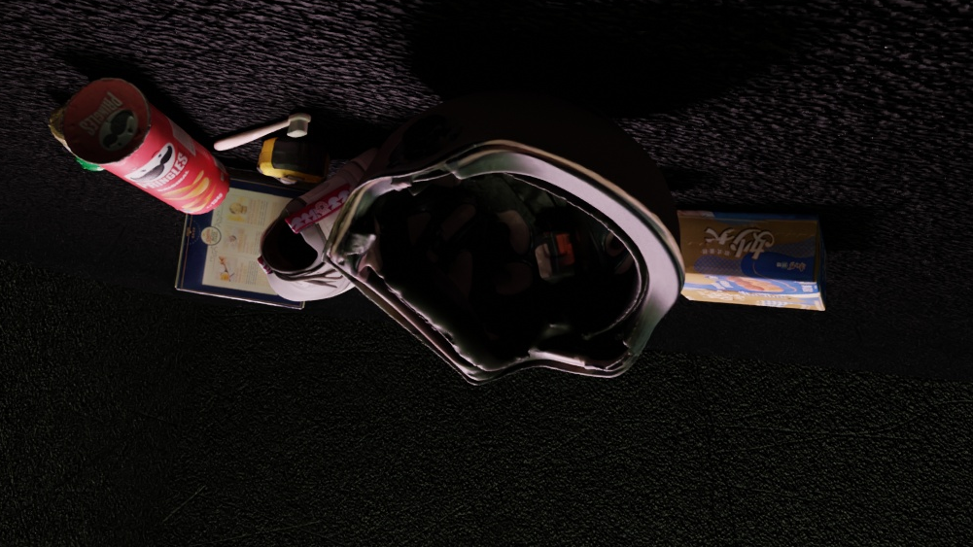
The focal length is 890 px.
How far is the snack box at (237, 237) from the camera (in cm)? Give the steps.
Edges: (239, 169), (239, 300)
Actual size ≈ 14.7 cm
Apparent size = 300 - 169 = 131 px
Depth = focal length × actual size / apparent size = 890 × 14.7 / 131 = 99.9 cm
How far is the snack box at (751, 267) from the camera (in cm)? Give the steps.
Edges: (682, 255), (823, 264)
Actual size ≈ 15.1 cm
Apparent size = √((823 - 682)² + (264 - 255)²) = 141 px
Depth = focal length × actual size / apparent size = 890 × 15.1 / 141 = 95.3 cm
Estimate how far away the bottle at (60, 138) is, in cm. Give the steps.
Edges: (54, 110), (93, 172)
Actual size ≈ 7.0 cm
Apparent size = √((93 - 54)² + (172 - 110)²) = 73 px
Depth = focal length × actual size / apparent size = 890 × 7.0 / 73 = 85.3 cm
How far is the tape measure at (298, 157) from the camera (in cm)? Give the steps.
Edges: (258, 158), (329, 163)
Actual size ≈ 6.9 cm
Apparent size = √((329 - 258)² + (163 - 158)²) = 71 px
Depth = focal length × actual size / apparent size = 890 × 6.9 / 71 = 86.5 cm
